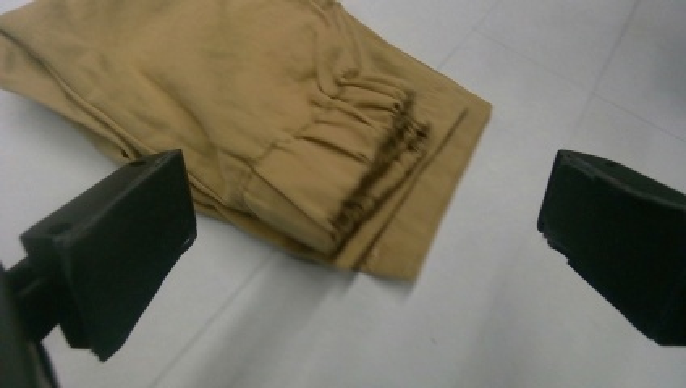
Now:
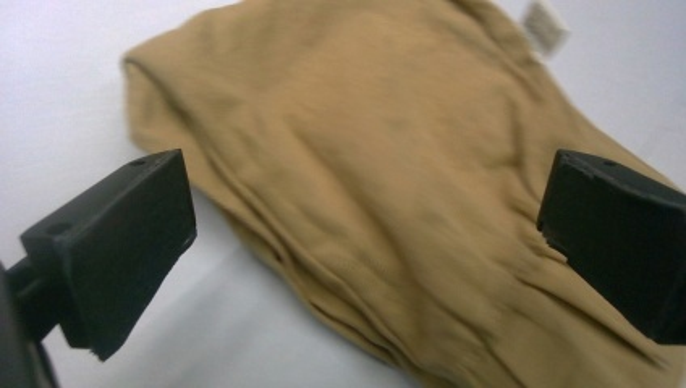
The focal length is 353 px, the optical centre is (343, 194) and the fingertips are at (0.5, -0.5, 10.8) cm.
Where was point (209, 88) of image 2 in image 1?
[57, 39]
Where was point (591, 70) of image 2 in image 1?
[403, 12]
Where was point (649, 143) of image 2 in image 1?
[447, 59]
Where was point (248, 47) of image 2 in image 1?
[101, 14]
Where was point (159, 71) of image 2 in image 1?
[14, 31]
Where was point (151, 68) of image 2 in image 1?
[7, 30]
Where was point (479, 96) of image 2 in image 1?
[292, 31]
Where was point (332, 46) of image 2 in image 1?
[175, 9]
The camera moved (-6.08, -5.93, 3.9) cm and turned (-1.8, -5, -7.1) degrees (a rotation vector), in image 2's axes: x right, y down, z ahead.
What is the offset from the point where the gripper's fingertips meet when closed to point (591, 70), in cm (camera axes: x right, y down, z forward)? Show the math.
Match in image 1: (403, 12)
Lens distortion: small
Corrected for the turn = (403, 12) rotated by (1.8, 5, 7.1) degrees = (460, 5)
Parallax in x = 460 - 591 = -131 px
Pixels from centre = 460 - 343 = 117 px
Depth = (focal length * move right - pixels from centre * move ahead) / parallax = (353 * (-6.08) - 117 * 3.9) / (-131) = (-2146.24 - 456.3) / (-131) = -2602.54 / (-131) = 19.9 cm
Right of the camera: about 14.2 cm
Down from the camera: about -7.1 cm
Offset = (right, down, depth) - fingertips = (14.2, -7.1, 19.9) - (0.5, -0.5, 10.8) = (13.7, -6.6, 9.1) cm
If I closed now, would that point be between the fingertips? no
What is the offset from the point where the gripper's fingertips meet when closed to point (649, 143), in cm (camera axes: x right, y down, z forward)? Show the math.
Match in image 1: (447, 59)
Lens distortion: small
Corrected for the turn = (447, 59) rotated by (1.8, 5, 7.1) degrees = (500, 58)
Parallax in x = 500 - 649 = -149 px
Pixels from centre = 500 - 343 = 157 px
Depth = (focal length * move right - pixels from centre * move ahead) / parallax = (353 * (-6.08) - 157 * 3.9) / (-149) = (-2146.24 - 612.3) / (-149) = -2758.54 / (-149) = 18.5 cm
Right of the camera: about 16.3 cm
Down from the camera: about -2.7 cm
Offset = (right, down, depth) - fingertips = (16.3, -2.7, 18.5) - (0.5, -0.5, 10.8) = (15.8, -2.2, 7.7) cm
If I closed now, would that point be between the fingertips? no
